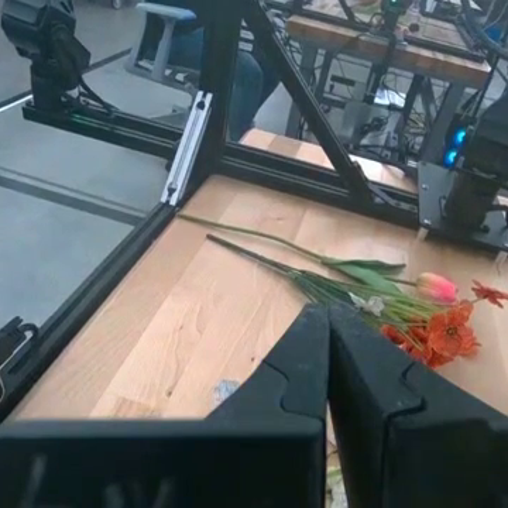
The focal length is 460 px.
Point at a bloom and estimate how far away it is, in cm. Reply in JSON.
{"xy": [436, 288], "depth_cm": 47.8}
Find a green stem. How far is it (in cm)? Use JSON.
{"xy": [311, 254], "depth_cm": 52.7}
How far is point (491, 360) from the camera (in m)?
0.445
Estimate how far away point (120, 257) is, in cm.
46.2
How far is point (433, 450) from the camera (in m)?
0.050
